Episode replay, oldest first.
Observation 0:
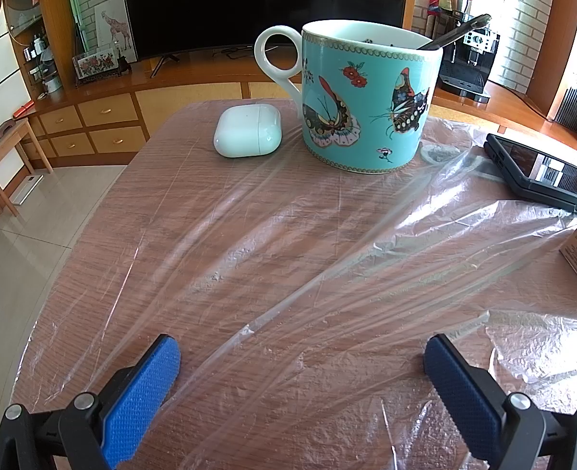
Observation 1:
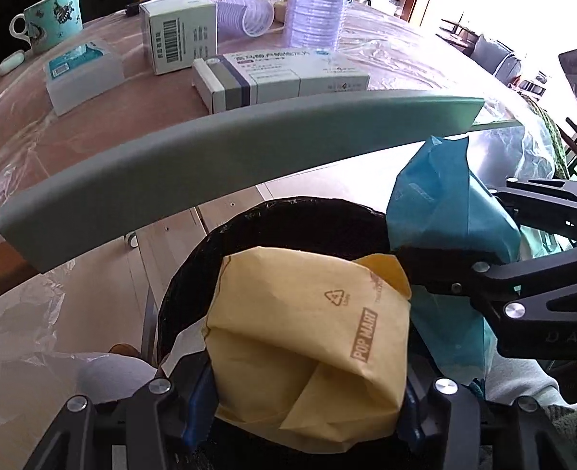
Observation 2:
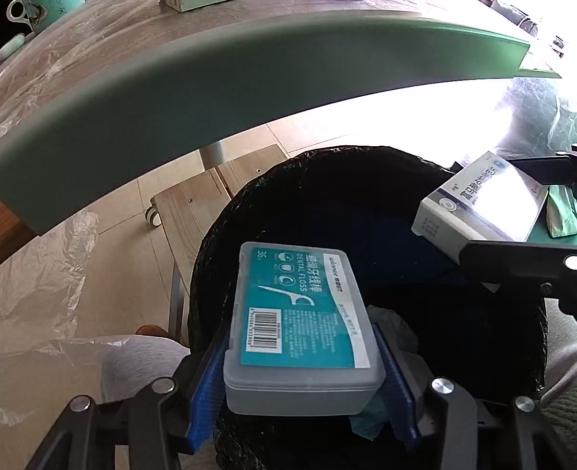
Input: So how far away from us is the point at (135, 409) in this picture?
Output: 0.059 metres
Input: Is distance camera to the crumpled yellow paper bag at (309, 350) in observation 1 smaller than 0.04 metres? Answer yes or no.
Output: no
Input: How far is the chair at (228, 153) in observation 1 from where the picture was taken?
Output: 0.113 metres
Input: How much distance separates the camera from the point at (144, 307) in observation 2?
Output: 0.813 metres
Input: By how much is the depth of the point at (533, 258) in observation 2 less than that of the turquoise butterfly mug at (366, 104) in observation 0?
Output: 0.064 metres
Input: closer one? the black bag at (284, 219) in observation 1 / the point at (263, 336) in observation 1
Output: the point at (263, 336) in observation 1
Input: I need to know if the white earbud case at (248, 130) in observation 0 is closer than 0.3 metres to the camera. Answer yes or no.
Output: yes
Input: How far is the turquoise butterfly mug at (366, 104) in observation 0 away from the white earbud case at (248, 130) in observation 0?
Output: 0.078 metres
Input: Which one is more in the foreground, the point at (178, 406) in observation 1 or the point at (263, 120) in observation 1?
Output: the point at (178, 406) in observation 1
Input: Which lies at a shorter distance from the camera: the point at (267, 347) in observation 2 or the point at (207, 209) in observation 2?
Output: the point at (267, 347) in observation 2
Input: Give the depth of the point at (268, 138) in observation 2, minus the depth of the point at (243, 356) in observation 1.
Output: 1.059 metres
